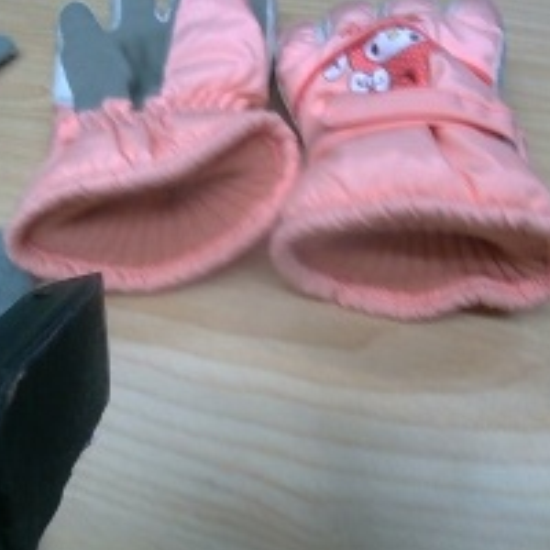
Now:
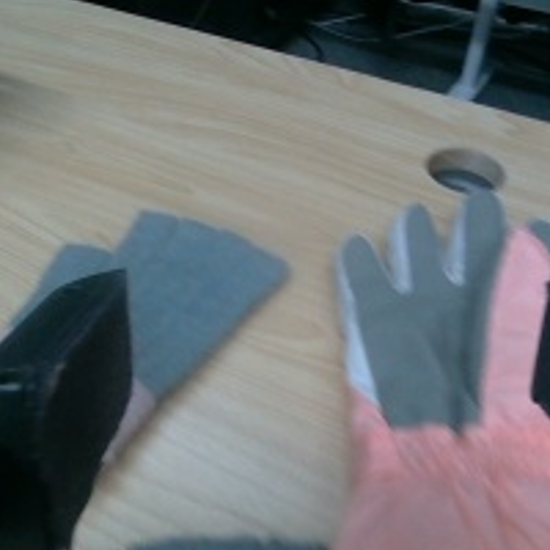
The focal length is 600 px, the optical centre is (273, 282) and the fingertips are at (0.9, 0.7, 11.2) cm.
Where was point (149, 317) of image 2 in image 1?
out of view
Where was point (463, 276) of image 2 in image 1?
[170, 15]
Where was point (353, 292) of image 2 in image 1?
[64, 39]
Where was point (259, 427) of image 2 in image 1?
out of view
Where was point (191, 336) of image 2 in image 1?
out of view
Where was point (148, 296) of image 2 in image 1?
out of view
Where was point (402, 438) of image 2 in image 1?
[84, 114]
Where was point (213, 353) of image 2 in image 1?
out of view
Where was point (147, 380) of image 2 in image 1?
out of view
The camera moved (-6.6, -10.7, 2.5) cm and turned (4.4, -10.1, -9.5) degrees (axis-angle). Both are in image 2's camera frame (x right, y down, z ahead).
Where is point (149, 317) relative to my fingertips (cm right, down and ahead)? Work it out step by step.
In image 1: out of view, so can't triangulate
Estimated depth ≈ 28.1 cm
Right of the camera = (x - centre x) × depth / focal length = (149 - 273) × 28.1 / 600 = -5.8 cm
Down from the camera = (y - centre y) × depth / focal length = (317 - 282) × 28.1 / 600 = 1.6 cm
From the fingertips = (right, down, depth) - fingertips = (-5.8, 1.6, 28.1) - (0.9, 0.7, 11.2) = (-6.7, 0.9, 16.9) cm
Between the fingers? no
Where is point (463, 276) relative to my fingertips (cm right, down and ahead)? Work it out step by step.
In image 1: (170, 15)
Lens distortion: small
Corrected for the turn = (170, 15) rotated by (-4.4, 10.1, 9.5) degrees = (318, 66)
Parallax in y = 66 - 276 = -210 px
Pixels from centre = 66 - 282 = -216 px
Depth = (focal length × move down - pixels from centre × move ahead) / parallax = (600 × (-10.7) - (-216) × 2.5) / (-210) = (-6420 - (-540)) / (-210) = -5880 / (-210) = 28.0 cm
Right of the camera = (x - centre x) × depth / focal length = (463 - 273) × 28.0 / 600 = 8.9 cm
Down from the camera = (y - centre y) × depth / focal length = (276 - 282) × 28.0 / 600 = -0.3 cm
From the fingertips = (right, down, depth) - fingertips = (8.9, -0.3, 28.0) - (0.9, 0.7, 11.2) = (8.0, -1.0, 16.8) cm
Between the fingers? no
